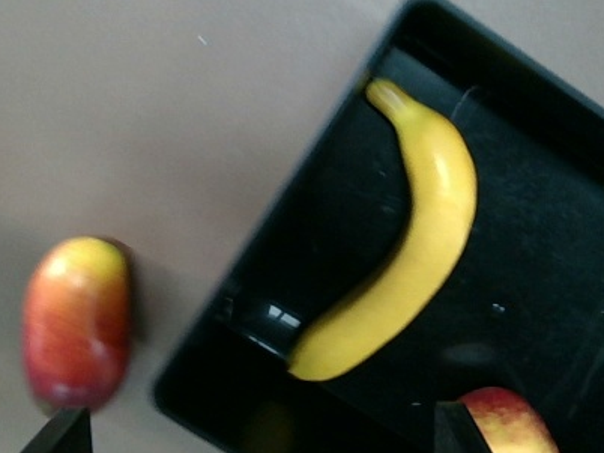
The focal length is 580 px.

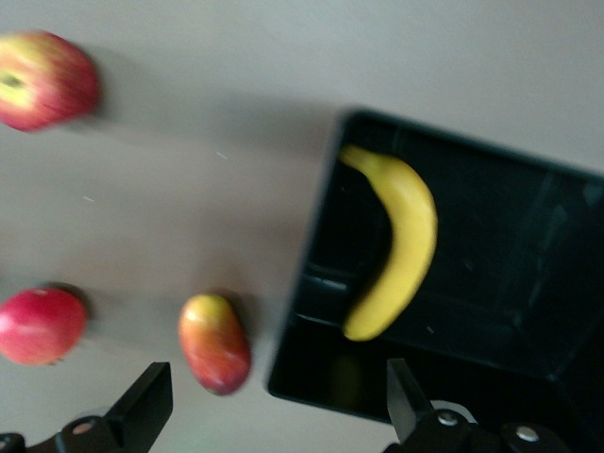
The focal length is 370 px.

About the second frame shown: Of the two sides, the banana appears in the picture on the right.
